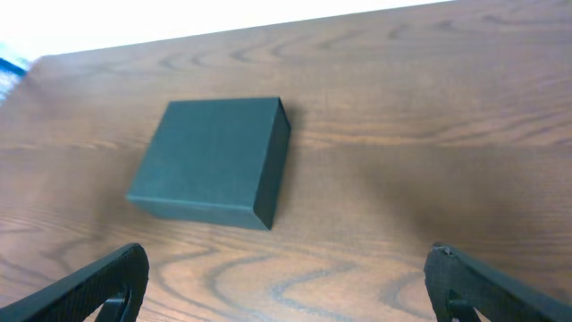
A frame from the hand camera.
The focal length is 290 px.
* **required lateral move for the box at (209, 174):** left
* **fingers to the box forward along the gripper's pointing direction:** 0.28 m
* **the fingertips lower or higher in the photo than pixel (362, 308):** higher
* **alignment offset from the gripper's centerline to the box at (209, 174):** 0.10 m to the left, 0.11 m down
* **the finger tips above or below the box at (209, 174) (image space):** below
